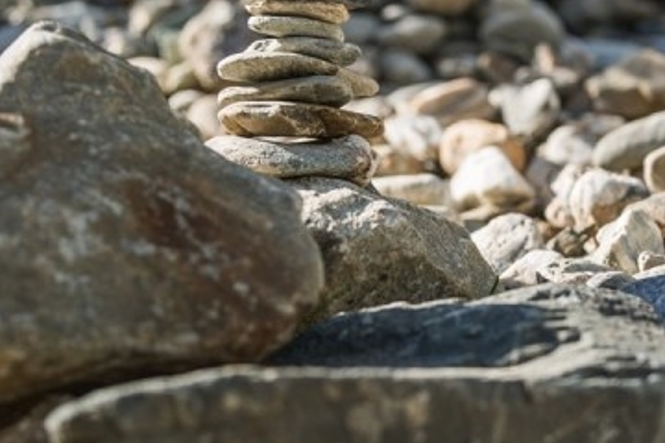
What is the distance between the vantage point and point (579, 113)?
6408 mm

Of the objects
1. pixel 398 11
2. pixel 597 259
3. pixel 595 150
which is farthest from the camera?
pixel 398 11

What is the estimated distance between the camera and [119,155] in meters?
3.15

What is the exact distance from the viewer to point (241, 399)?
2571 mm

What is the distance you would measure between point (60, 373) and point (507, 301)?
1.01m

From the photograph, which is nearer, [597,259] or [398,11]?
[597,259]

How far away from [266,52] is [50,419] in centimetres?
188

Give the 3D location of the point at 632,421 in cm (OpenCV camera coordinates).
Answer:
(58, 39, 273)

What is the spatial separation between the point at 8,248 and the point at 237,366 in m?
0.52

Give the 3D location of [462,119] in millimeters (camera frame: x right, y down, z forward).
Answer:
(567, -447, 6193)

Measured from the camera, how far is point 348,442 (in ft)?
8.66

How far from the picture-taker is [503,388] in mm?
2688

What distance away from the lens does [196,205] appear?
3.12m

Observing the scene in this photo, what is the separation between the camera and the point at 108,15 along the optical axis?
7.60 m

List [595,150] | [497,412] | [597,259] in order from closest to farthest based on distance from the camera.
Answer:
1. [497,412]
2. [597,259]
3. [595,150]

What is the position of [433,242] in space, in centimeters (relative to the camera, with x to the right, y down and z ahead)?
(27, 6, 385)

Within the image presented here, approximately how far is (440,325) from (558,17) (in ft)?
16.3

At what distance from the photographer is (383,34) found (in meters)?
7.11

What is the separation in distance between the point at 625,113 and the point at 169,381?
164 inches

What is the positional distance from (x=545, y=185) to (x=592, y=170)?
352 millimetres

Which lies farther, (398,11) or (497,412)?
(398,11)

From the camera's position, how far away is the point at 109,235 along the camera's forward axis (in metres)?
2.99

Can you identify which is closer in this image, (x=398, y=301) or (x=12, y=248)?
(x=12, y=248)
